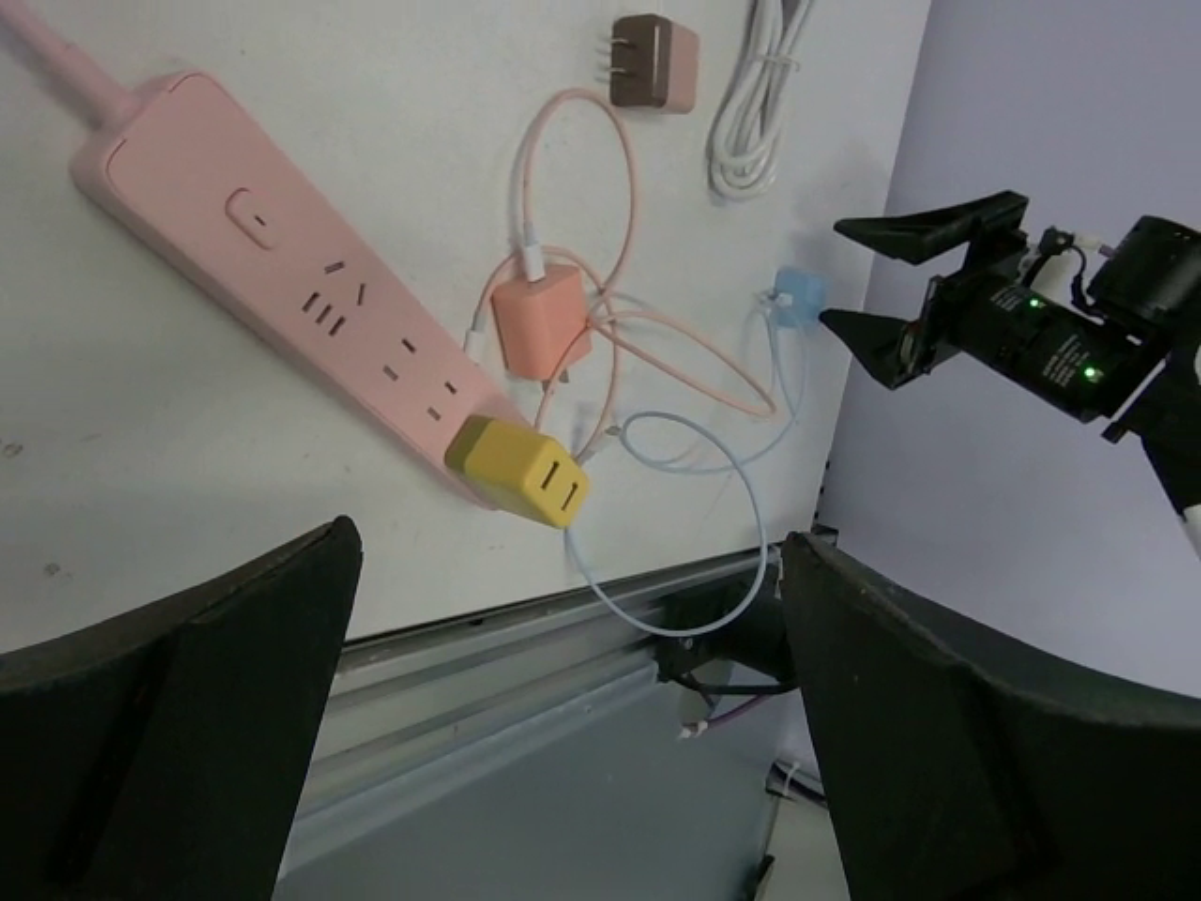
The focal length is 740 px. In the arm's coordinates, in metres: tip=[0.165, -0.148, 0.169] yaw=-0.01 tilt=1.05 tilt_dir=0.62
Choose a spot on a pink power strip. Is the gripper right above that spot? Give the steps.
Pink power strip: pixel (177, 164)
Spot straight below the gripper: (179, 408)
Error right in the picture ~ -0.001 m
Error up in the picture ~ 0.074 m
Picture right, in the arm's axes = (cos(yaw), sin(yaw)) = (cos(-0.01), sin(-0.01)) = (1.000, -0.010)
Picture up, in the arm's axes = (-sin(yaw), cos(yaw)) = (0.010, 1.000)
Move = error right * picture right + error up * picture up = -0.001 * (1.000, -0.010) + 0.074 * (0.010, 1.000) = (0.000, 0.074) m
New position = tip + move = (0.165, -0.148) + (0.000, 0.074) = (0.165, -0.074) m
Length of the move = sqrt(0.000**2 + 0.074**2) = 0.074 m
Lined up (within 0.02 m)? 0.074 >= 0.02, so no
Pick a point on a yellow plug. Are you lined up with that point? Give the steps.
Yellow plug: pixel (518, 468)
Spot straight below the gripper: (179, 408)
Error right in the picture ~ 0.090 m
Error up in the picture ~ -0.033 m
Picture right, in the arm's axes = (cos(yaw), sin(yaw)) = (cos(-0.01), sin(-0.01)) = (1.000, -0.010)
Picture up, in the arm's axes = (-sin(yaw), cos(yaw)) = (0.010, 1.000)
Move = error right * picture right + error up * picture up = 0.090 * (1.000, -0.010) + (-0.033) * (0.010, 1.000) = (0.090, -0.034) m
New position = tip + move = (0.165, -0.148) + (0.090, -0.034) = (0.255, -0.182) m
Length of the move = sqrt(0.090**2 + (-0.034)**2) = 0.096 m
Lined up (within 0.02 m)? 0.096 >= 0.02, so no
